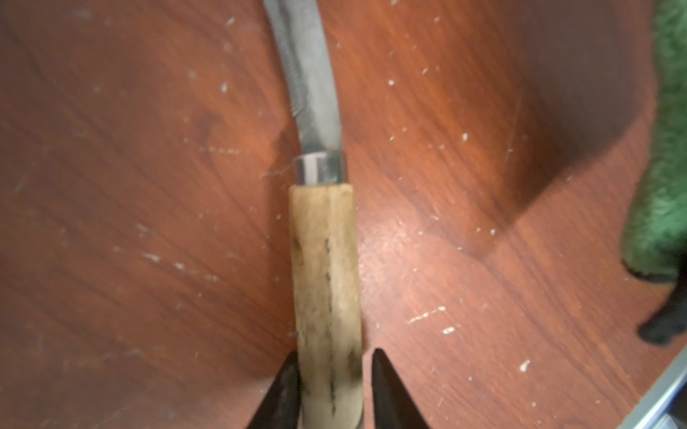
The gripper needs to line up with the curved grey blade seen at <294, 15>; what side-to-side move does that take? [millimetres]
13 millimetres left.
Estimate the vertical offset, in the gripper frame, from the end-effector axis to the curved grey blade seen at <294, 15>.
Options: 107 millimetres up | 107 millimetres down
107 millimetres up
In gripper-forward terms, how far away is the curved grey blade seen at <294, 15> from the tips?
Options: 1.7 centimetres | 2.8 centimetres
2.8 centimetres
